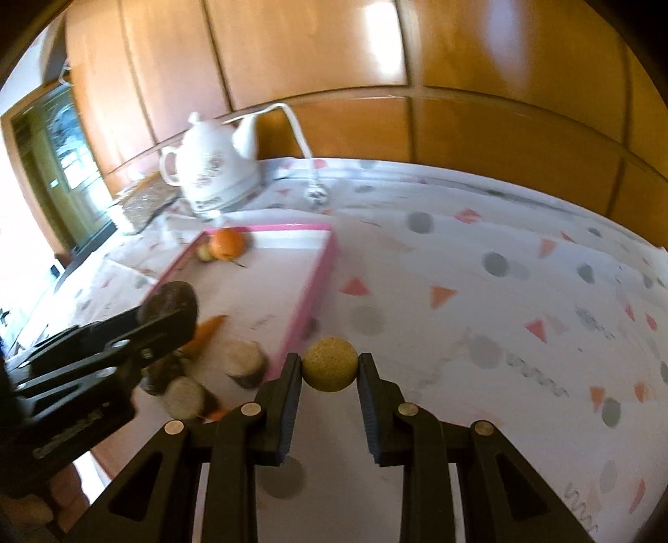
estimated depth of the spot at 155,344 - 100 millimeters
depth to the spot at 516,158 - 277 millimeters
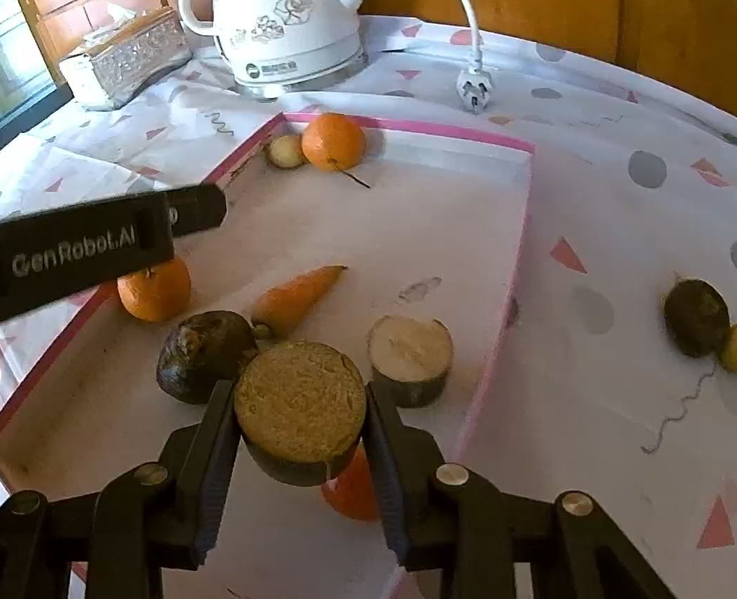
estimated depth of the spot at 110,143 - 388 millimeters
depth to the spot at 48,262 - 63 millimeters
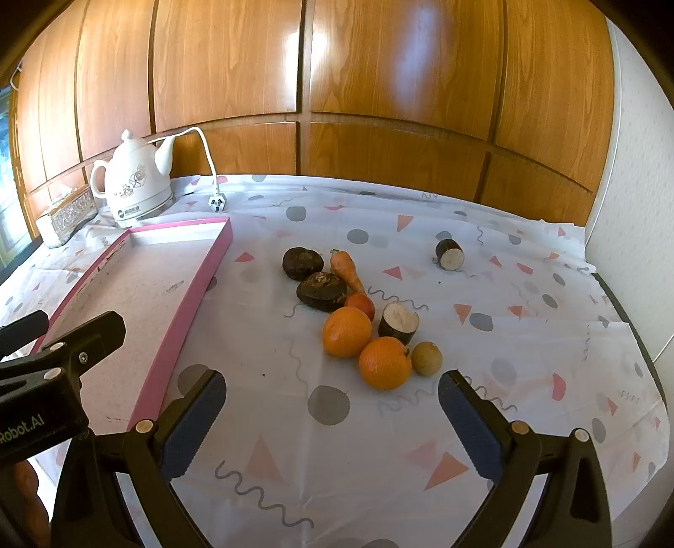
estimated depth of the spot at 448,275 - 306 millimeters
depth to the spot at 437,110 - 366 millimeters
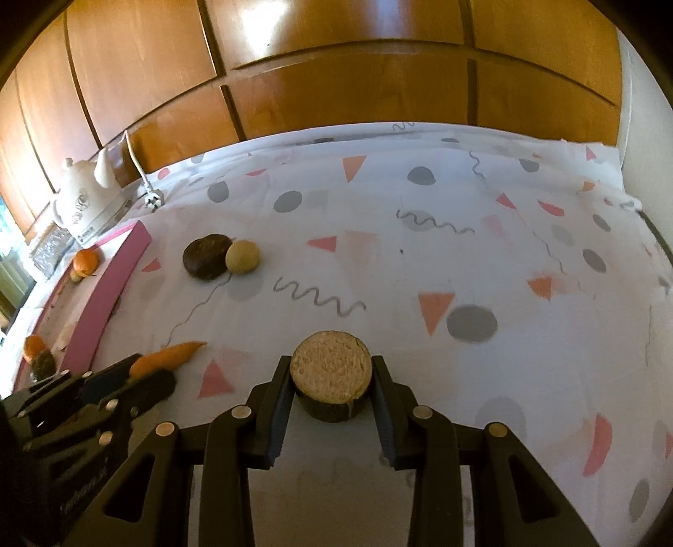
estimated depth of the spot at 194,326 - 161 millimeters
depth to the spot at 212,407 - 121 millimeters
